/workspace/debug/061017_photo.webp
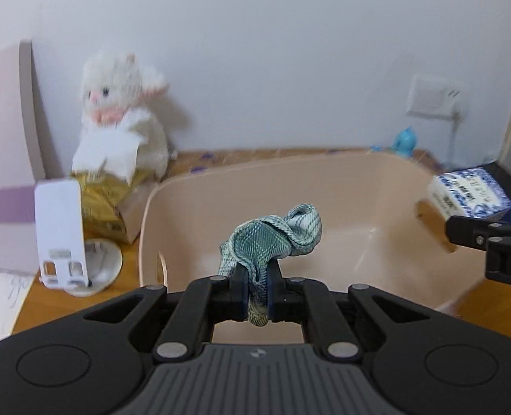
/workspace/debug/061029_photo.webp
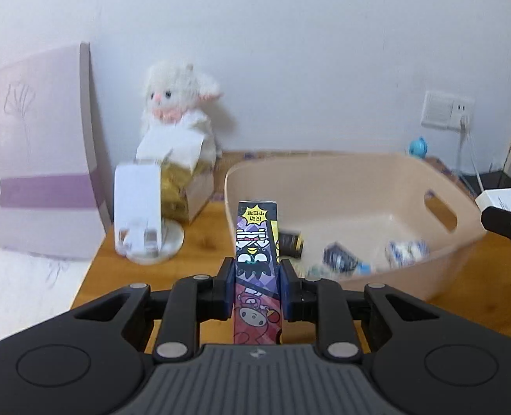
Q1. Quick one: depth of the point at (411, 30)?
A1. 481 mm

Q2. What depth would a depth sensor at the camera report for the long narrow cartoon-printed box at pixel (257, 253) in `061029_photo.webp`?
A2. 140 mm

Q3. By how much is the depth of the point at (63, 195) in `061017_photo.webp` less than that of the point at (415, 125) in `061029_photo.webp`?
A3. 358 mm

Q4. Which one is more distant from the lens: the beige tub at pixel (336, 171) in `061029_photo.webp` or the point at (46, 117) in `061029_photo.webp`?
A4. the point at (46, 117) in `061029_photo.webp`

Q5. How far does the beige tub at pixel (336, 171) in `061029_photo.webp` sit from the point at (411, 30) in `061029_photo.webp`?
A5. 412 mm

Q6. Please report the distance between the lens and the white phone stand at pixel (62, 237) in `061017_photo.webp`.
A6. 260 mm

